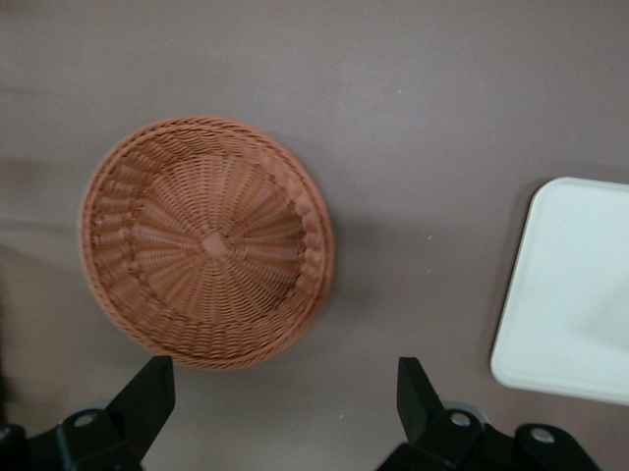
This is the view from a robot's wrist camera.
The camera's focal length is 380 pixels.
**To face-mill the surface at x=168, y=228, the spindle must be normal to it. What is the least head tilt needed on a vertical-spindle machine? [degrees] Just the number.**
2

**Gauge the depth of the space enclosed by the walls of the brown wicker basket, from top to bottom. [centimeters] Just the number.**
4

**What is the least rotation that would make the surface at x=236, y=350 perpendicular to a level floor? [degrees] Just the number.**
30

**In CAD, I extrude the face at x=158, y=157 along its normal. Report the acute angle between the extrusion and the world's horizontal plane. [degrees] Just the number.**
33

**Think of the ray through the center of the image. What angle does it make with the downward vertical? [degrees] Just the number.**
13

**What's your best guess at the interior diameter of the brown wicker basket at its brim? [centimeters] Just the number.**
27

